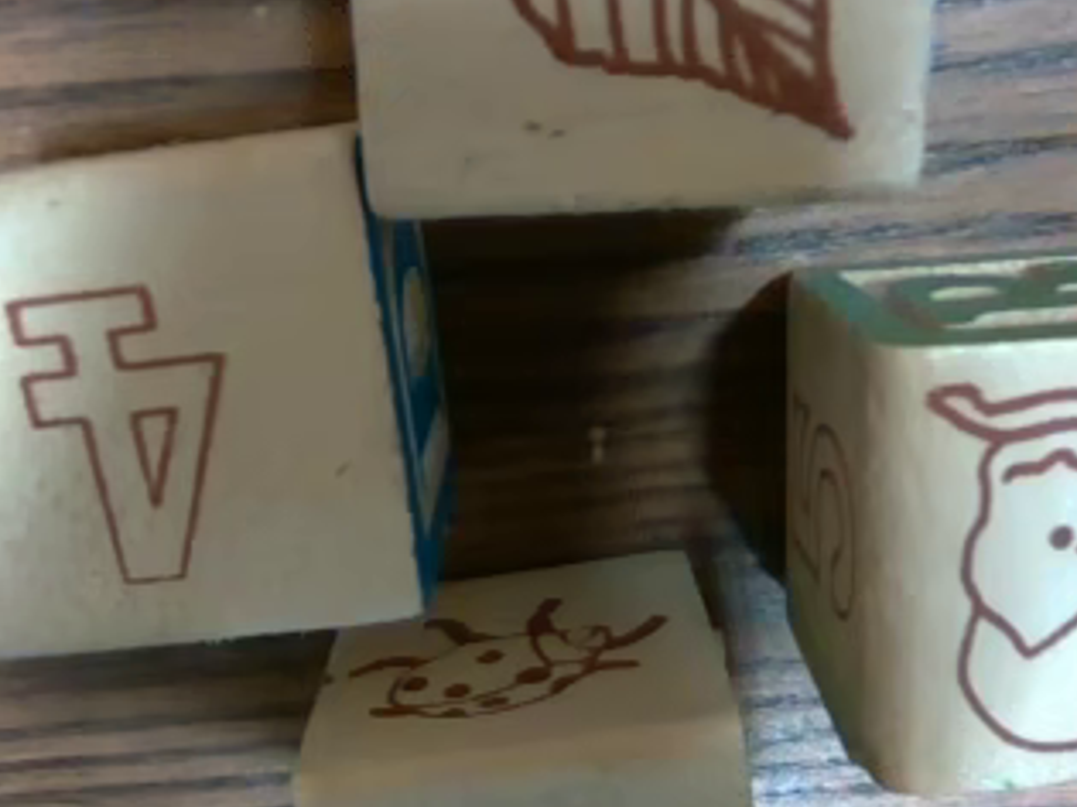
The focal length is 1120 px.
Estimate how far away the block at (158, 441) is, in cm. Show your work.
True size ~ 2.9 cm
Endpoints: (118, 158), (187, 642)
Size in pixels = sqrt((187 - 118)**2 + (642 - 158)**2) = 489 px
Distance = focal length * true size / size in pixels = 1120 * 2.9 / 489 = 6.6 cm
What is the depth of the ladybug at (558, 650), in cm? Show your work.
True size ~ 2.0 cm
Endpoints: (399, 678), (652, 634)
Size in pixels = sqrt((652 - 399)**2 + (678 - 634)**2) = 257 px
Distance = focal length * true size / size in pixels = 1120 * 2.0 / 257 = 8.7 cm
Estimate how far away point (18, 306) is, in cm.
6.3
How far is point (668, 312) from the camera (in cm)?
9.2
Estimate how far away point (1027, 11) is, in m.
0.084
